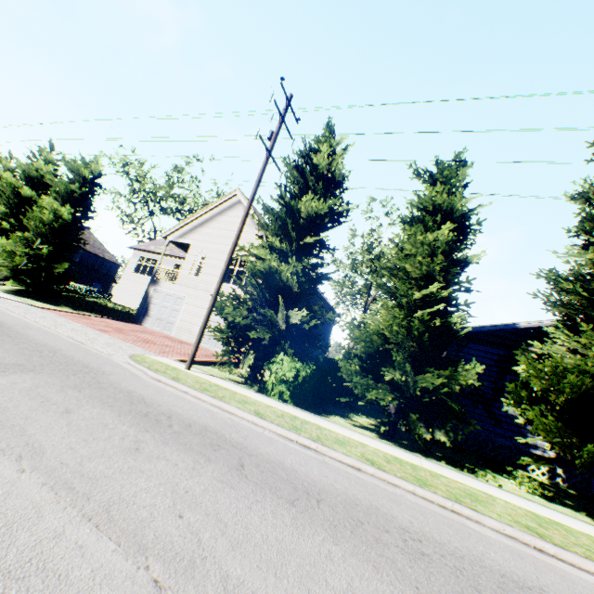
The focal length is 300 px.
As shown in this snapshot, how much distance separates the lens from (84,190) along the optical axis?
20000mm

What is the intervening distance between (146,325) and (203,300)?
4.95 meters

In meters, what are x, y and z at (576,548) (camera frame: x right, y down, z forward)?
(4.41, 3.96, 4.68)

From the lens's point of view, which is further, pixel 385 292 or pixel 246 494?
pixel 385 292

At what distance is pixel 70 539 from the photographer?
1.96m

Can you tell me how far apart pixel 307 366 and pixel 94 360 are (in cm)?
637

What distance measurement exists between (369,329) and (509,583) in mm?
7687

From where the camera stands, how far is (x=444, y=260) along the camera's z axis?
32.2ft

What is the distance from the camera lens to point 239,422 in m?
6.16

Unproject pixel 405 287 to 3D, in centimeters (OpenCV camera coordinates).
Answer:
(368, -33, 1012)

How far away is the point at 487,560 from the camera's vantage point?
357 centimetres

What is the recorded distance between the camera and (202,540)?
235 cm

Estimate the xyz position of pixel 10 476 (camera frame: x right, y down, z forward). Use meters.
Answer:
(-2.29, 1.44, 2.38)

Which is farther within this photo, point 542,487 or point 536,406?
point 542,487

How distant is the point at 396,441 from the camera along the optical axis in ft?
32.6

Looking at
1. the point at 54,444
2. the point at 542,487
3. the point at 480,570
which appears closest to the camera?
the point at 54,444

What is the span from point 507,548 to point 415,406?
571 centimetres

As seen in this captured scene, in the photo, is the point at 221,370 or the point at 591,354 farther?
the point at 221,370

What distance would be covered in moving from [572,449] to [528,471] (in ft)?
13.7

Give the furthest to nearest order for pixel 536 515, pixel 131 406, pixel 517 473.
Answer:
pixel 517 473 → pixel 536 515 → pixel 131 406

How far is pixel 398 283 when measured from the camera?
33.2 feet

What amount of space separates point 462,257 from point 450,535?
8788 millimetres

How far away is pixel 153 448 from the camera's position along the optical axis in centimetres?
367
